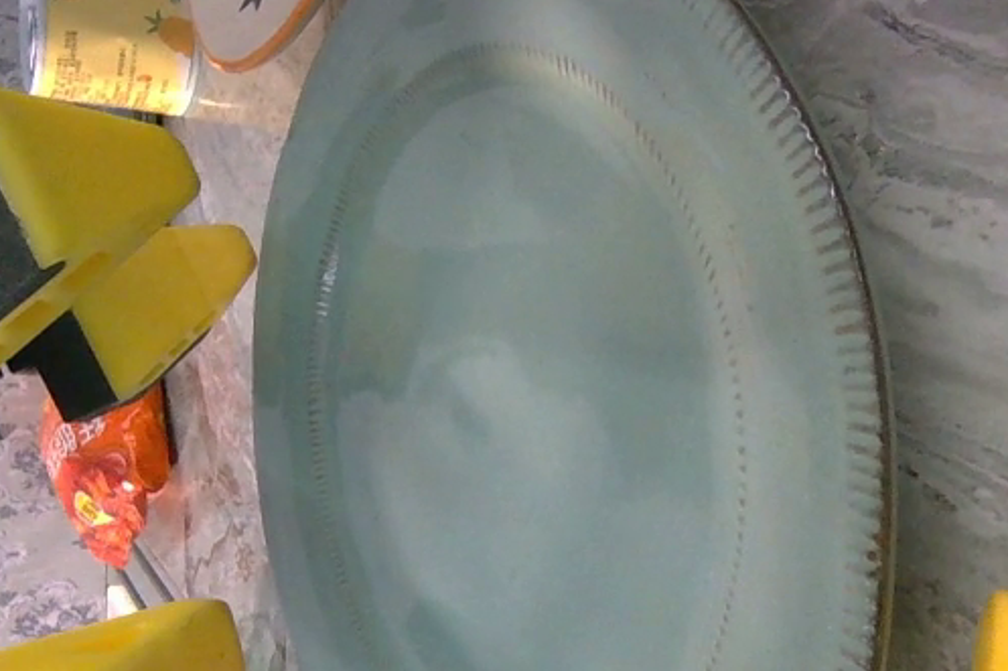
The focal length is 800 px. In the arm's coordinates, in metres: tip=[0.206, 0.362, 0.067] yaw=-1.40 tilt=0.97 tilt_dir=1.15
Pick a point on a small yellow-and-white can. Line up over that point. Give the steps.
Small yellow-and-white can: at (92, 1)
Where the gripper would land: (781, 582)
Gap right in the picture ≈ -0.325 m
Gap up in the picture ≈ 0.192 m
Picture right, in the arm's axes = (cos(yaw), sin(yaw)) = (cos(-1.40), sin(-1.40)) = (0.170, -0.985)
Picture up, in the arm's axes = (-sin(yaw), cos(yaw)) = (0.985, 0.170)
Move = gap right · picture right + gap up · picture up = -0.325 · (0.170, -0.985) + 0.192 · (0.985, 0.170) = (0.134, 0.353) m
New position = tip + move = (0.206, 0.362) + (0.134, 0.353) = (0.340, 0.715) m
Length of the move = √(0.134² + 0.353²) = 0.378 m
Lined up before the move (within 0.02 m)? 0.378 ≥ 0.02, so no
